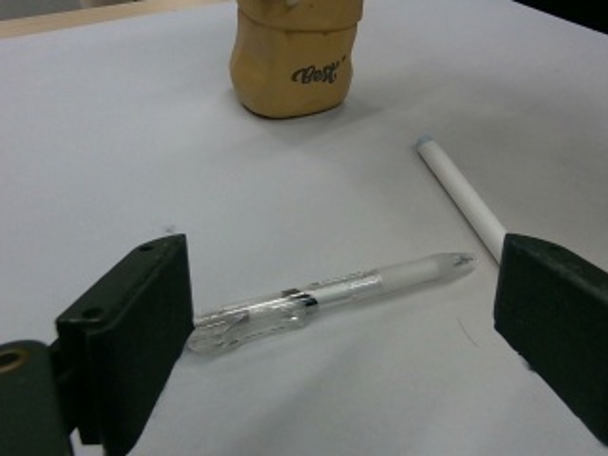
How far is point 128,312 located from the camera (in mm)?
69

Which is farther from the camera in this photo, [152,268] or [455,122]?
[455,122]

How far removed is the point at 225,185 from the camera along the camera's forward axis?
0.749ft

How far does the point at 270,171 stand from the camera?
0.241 meters

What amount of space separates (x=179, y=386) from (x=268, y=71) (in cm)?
18.7

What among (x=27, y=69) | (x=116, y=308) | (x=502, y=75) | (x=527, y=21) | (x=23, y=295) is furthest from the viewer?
(x=527, y=21)

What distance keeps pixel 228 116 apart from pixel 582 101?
29.6 centimetres

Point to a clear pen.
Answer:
(337, 289)

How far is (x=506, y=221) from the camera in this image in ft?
0.746

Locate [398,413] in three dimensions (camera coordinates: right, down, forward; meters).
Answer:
(0.034, 0.067, 0.149)

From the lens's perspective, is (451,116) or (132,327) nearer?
(132,327)

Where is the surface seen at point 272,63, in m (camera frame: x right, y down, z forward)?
(-0.019, -0.099, 0.249)

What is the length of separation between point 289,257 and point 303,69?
4.92 inches

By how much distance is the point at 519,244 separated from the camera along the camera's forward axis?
0.294 ft

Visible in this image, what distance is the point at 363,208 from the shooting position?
226 mm

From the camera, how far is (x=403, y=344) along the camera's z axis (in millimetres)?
169

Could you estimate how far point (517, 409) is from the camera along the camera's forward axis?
15.3 cm

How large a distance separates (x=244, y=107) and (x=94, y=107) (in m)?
0.098
